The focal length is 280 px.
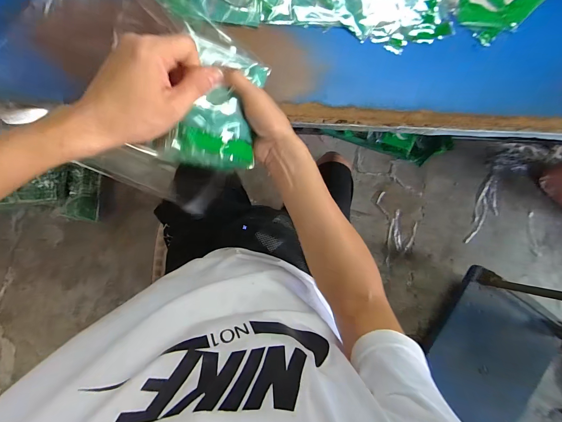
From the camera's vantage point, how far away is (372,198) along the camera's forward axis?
1245 mm

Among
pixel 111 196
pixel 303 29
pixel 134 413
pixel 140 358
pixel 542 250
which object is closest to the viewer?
pixel 134 413

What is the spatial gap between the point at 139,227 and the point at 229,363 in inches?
37.55

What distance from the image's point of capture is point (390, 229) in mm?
1224

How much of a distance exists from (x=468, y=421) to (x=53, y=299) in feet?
5.509

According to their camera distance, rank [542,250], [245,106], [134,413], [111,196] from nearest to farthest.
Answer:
[134,413]
[245,106]
[111,196]
[542,250]

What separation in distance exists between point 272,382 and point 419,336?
1.213m

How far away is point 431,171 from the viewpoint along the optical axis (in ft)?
4.417

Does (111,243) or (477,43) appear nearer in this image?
(477,43)

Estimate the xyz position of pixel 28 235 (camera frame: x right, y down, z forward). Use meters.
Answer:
(-0.993, 0.095, 1.099)

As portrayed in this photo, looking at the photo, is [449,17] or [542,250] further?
[542,250]

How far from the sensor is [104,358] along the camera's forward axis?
0.905 ft

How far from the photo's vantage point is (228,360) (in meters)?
0.277

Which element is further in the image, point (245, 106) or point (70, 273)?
point (70, 273)

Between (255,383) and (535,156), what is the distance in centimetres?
183.6

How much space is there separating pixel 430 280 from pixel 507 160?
30.15 inches

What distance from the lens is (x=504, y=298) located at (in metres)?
1.068

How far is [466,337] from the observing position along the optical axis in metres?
1.105

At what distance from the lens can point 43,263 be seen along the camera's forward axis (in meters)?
1.091

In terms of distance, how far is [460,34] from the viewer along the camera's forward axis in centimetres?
47.6

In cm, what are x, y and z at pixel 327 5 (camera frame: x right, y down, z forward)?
(7.3, -32.0, 43.4)

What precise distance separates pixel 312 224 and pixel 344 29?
322 mm

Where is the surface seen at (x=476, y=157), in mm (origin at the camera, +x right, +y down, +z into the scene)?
(906, -247, 1292)
